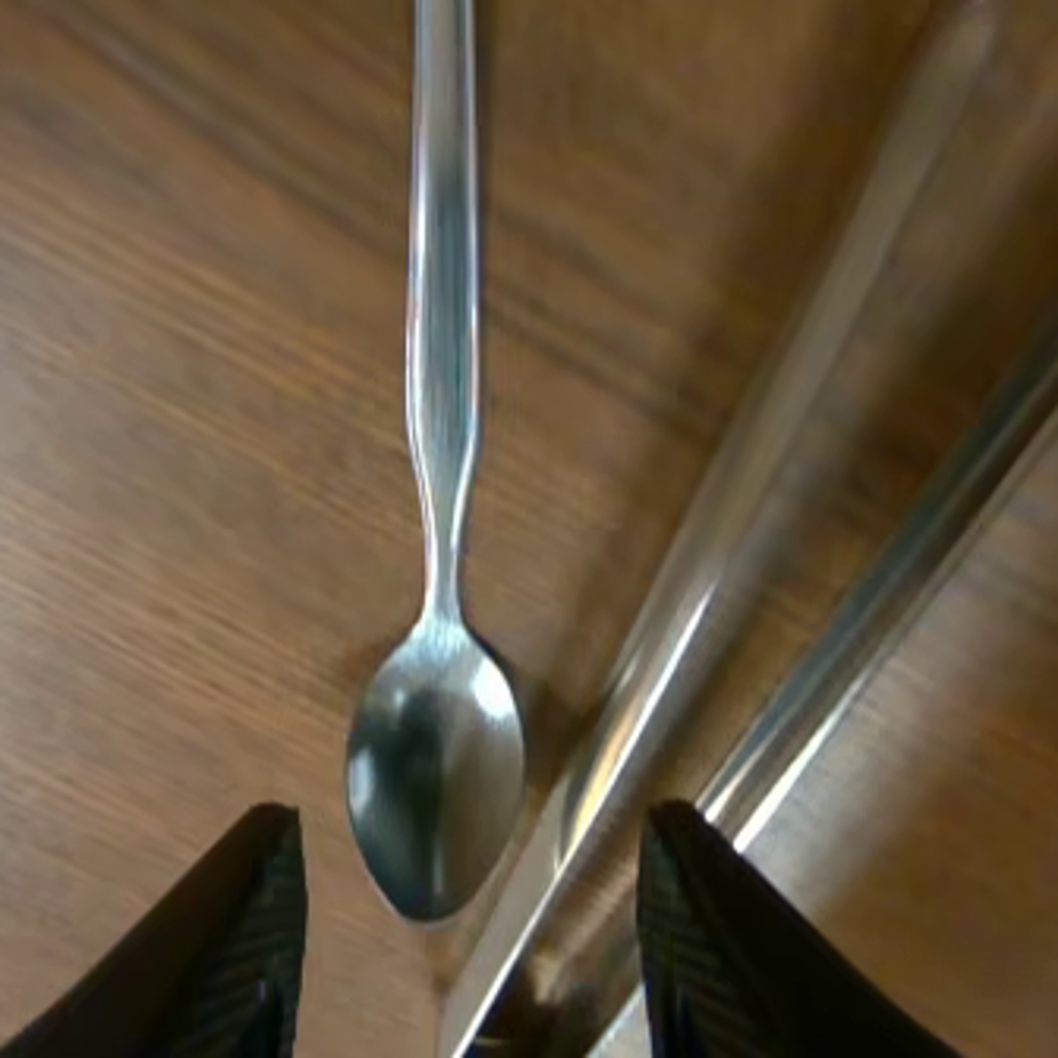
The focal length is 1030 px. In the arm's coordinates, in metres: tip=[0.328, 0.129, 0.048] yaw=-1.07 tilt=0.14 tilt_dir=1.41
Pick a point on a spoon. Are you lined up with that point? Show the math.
Spoon: pixel (436, 732)
Where the gripper would land: (517, 583)
Error right in the image ≈ -0.011 m
Error up in the image ≈ -0.022 m
Image right, in the arm's axes = (cos(yaw), sin(yaw)) = (cos(-1.07), sin(-1.07)) = (0.480, -0.877)
Image up, in the arm's axes = (-sin(yaw), cos(yaw)) = (0.877, 0.480)
Move = error right × image right + error up × image up = -0.011 × (0.480, -0.877) + (-0.022) × (0.877, 0.480) = (-0.025, -0.001) m
Target = tip + move = (0.328, 0.129) + (-0.025, -0.001) = (0.303, 0.128) m
Length of the move = √((-0.025)² + (-0.001)²) = 0.025 m
Lined up (within 0.02 m)? 0.025 ≥ 0.02, so no
